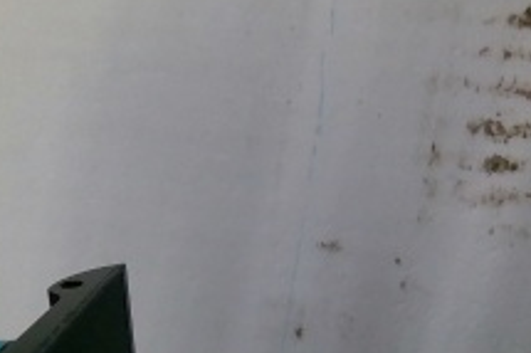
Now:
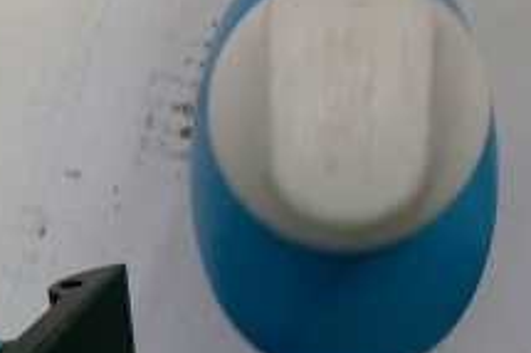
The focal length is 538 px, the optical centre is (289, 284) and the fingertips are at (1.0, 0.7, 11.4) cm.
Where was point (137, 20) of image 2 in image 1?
out of view
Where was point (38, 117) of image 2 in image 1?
[264, 168]
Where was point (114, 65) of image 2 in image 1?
[366, 73]
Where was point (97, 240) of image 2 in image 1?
[380, 335]
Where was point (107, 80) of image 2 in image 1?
[358, 98]
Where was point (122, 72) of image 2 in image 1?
[380, 84]
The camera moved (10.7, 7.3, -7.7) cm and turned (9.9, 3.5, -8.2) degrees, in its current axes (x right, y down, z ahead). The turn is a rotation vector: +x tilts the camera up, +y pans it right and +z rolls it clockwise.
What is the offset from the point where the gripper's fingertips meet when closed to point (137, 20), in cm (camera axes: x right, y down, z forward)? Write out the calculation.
Match in image 1: out of view, so can't triangulate
Depth by eye ≈ 26.2 cm
Right of the camera = (x - centre x) · depth / focal length = (137 - 289) · 26.2 / 538 = -7.4 cm
Down from the camera = (y - centre y) · depth / focal length = (20 - 284) · 26.2 / 538 = -12.9 cm
Offset = (right, down, depth) - fingertips = (-7.4, -12.9, 26.2) - (1.0, 0.7, 11.4) = (-8.4, -13.6, 14.8) cm
If I closed now, would that point be between the fingertips? no
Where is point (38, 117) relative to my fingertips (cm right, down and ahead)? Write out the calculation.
Match in image 1: (264, 168)
Lens distortion: small
With the camera's turn undone = (264, 168) rotated by (-9.9, -3.5, 8.2) degrees = (242, 258)
Disparity in x = 242 - 38 = 204 px
Pixels from centre = 242 - 289 = -47 px
Depth = (focal length · move right - pixels from centre · move ahead) / disparity = (538 · 10.7 - (-47) · (-7.7)) / 204 = (5756.6 - 361.9) / 204 = 5394.7 / 204 = 26.4 cm
Right of the camera ≈ -12.5 cm
Down from the camera ≈ -8.3 cm
Offset = (right, down, depth) - fingertips = (-12.5, -8.3, 26.4) - (1.0, 0.7, 11.4) = (-13.5, -9.0, 15.0) cm
If I closed now, would that point be between the fingertips? no
